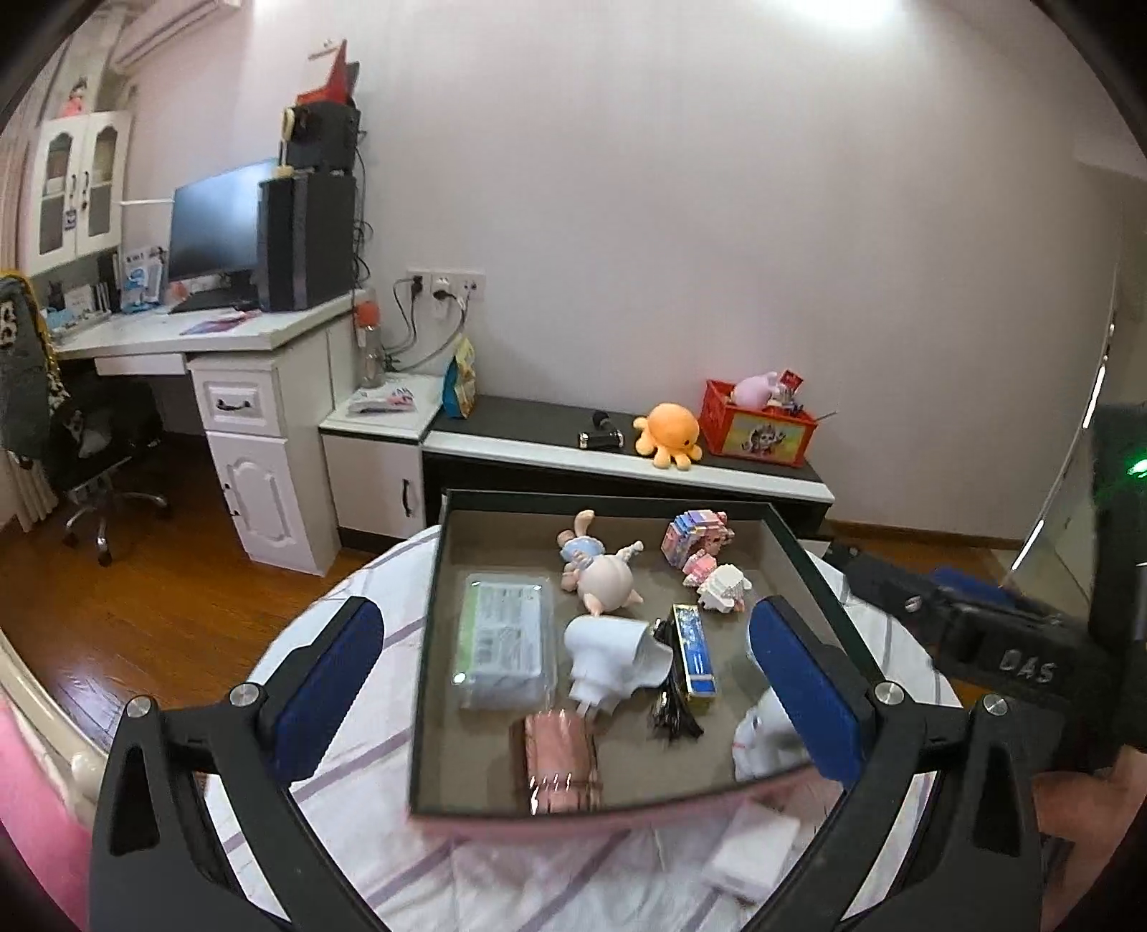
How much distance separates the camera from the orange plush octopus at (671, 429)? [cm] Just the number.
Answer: 113.7
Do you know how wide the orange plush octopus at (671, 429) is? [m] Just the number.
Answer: 0.165
